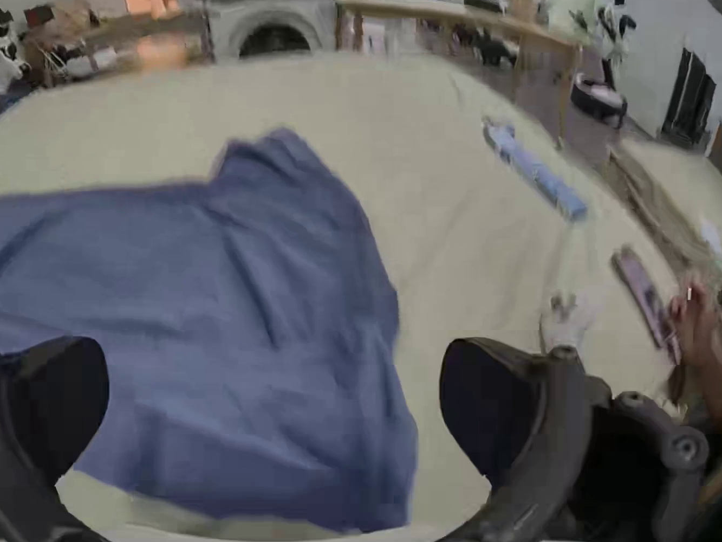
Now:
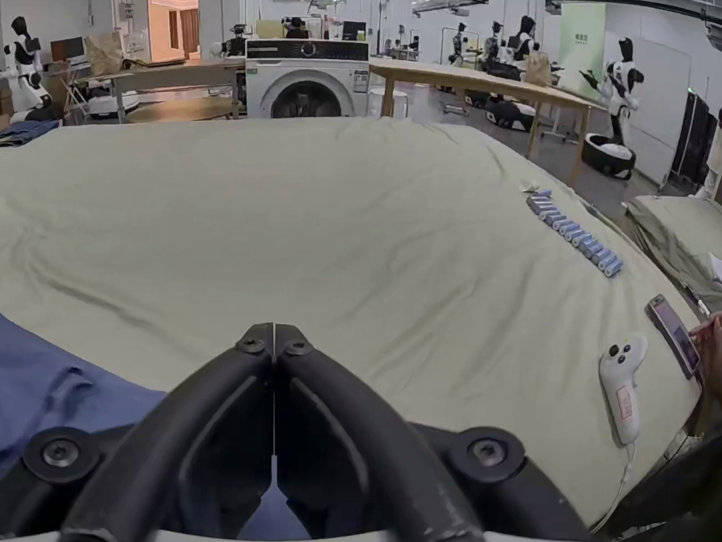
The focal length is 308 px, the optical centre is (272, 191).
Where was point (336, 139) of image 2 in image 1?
[291, 75]
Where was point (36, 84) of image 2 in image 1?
[12, 55]
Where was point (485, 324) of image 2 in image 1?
[405, 253]
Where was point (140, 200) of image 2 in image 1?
[96, 151]
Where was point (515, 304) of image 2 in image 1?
[445, 235]
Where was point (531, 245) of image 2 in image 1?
[478, 176]
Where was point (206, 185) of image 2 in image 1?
[156, 131]
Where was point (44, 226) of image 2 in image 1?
[15, 187]
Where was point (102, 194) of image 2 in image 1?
[65, 151]
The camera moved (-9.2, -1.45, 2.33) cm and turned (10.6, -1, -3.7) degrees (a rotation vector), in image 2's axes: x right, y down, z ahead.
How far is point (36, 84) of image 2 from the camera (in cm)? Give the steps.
Match in image 1: (12, 55)
Lens distortion: too large to triangulate
Depth ≈ 292.7 cm
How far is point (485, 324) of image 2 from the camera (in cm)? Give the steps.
Match in image 1: (405, 253)
Lens distortion: too large to triangulate
Depth ≈ 26.5 cm
